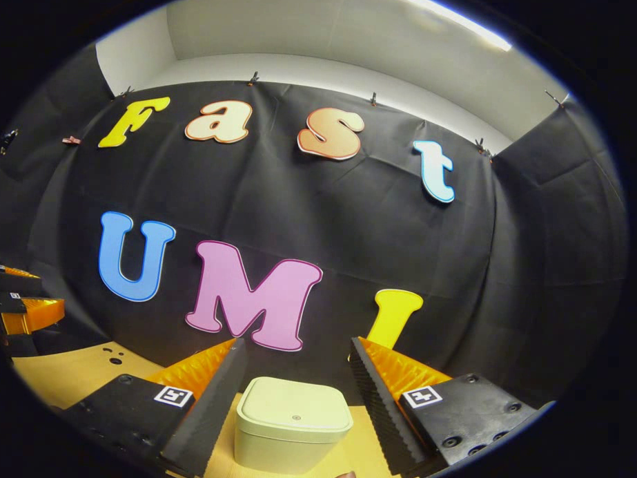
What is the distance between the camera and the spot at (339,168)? 61.2 centimeters
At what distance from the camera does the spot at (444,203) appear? 64.7 centimeters
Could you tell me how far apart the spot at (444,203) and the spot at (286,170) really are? 51.9 centimeters
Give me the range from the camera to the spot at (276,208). 58.2 centimeters
